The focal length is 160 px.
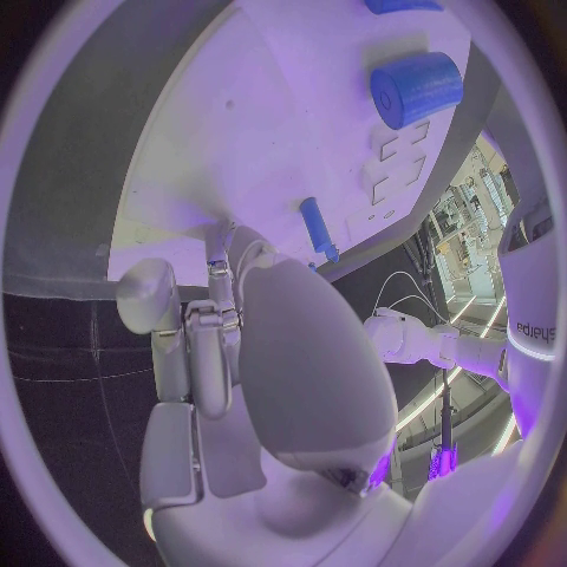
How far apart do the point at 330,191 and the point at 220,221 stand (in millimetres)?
111

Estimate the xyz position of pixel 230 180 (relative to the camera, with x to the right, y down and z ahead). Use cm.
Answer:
(-3.4, -5.9, 10.3)

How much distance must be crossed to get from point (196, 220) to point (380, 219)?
0.28m

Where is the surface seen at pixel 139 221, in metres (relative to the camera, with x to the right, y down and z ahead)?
(-0.111, -0.039, 0.097)

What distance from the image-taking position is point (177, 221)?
0.380ft

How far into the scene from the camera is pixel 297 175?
11.9cm

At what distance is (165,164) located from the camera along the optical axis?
0.07 m

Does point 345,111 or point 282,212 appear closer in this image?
point 345,111

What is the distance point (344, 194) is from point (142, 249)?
217 mm

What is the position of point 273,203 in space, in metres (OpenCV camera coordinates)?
(-0.004, -0.058, 0.140)

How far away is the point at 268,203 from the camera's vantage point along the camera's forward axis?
139 mm

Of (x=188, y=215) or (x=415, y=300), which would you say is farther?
(x=415, y=300)

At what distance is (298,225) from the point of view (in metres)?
0.19

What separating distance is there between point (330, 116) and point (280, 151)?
3.9 centimetres

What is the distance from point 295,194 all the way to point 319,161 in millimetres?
35

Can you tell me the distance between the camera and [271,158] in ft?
0.32

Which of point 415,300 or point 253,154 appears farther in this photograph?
point 415,300

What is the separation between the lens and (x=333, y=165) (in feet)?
0.39

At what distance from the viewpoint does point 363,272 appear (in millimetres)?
712

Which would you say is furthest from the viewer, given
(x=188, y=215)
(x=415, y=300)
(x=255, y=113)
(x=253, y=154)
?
(x=415, y=300)

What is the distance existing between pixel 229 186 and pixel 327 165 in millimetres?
82

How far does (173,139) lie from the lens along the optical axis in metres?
0.06

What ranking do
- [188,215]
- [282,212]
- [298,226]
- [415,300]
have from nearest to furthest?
[188,215] < [282,212] < [298,226] < [415,300]
